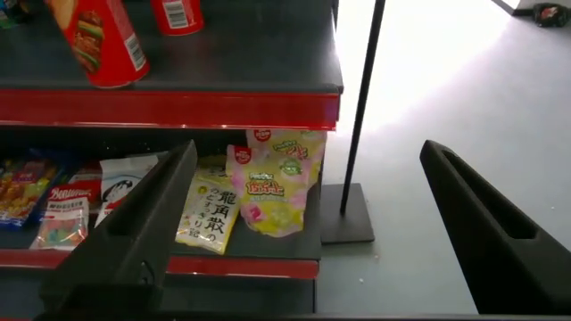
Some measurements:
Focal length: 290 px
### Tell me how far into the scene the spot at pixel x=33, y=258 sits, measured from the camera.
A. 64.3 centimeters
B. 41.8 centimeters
A.

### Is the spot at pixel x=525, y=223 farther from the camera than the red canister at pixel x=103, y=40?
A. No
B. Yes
A.

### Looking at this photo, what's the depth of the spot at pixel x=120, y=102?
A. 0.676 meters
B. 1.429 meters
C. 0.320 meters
C.

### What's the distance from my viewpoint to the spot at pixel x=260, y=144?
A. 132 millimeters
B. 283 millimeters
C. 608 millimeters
C.

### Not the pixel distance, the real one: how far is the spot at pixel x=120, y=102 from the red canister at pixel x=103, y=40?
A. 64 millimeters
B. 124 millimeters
A.

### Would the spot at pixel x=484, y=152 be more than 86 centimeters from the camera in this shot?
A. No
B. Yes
B.

